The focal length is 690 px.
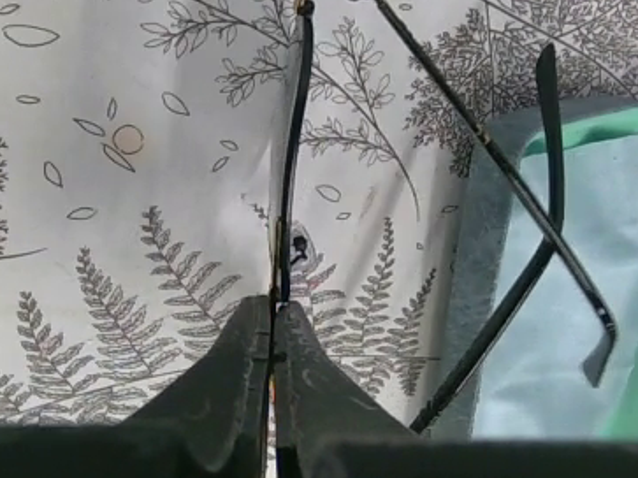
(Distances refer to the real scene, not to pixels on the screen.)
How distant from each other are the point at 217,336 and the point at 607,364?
0.174 metres

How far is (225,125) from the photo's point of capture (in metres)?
0.172

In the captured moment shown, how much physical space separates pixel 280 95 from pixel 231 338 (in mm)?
75

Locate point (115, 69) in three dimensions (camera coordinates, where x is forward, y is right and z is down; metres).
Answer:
(0.154, -0.047, -0.039)

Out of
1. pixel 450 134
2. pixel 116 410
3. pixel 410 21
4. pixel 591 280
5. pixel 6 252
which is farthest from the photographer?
pixel 591 280

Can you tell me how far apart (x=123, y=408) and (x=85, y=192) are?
3.52 inches

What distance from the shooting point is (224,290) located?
0.627 feet

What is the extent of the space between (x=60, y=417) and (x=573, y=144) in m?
0.167

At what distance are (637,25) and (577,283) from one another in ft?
0.274

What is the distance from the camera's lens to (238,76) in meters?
0.168

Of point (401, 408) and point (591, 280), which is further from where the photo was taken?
point (591, 280)

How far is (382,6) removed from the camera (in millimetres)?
177

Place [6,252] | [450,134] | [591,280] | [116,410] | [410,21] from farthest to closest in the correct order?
[591,280]
[450,134]
[410,21]
[6,252]
[116,410]

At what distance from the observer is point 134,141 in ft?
0.534

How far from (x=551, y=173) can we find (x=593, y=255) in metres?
0.038

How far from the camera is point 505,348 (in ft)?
0.755

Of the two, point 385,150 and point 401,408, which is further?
point 385,150

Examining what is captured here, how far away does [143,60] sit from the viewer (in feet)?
0.512

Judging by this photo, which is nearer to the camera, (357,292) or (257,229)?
(257,229)

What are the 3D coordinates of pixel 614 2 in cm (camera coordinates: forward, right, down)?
(21.1, 9.0, -7.2)

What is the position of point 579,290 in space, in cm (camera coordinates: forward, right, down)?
(22.7, 8.4, 1.7)

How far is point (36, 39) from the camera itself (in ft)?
0.473

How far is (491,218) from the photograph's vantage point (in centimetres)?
20.6
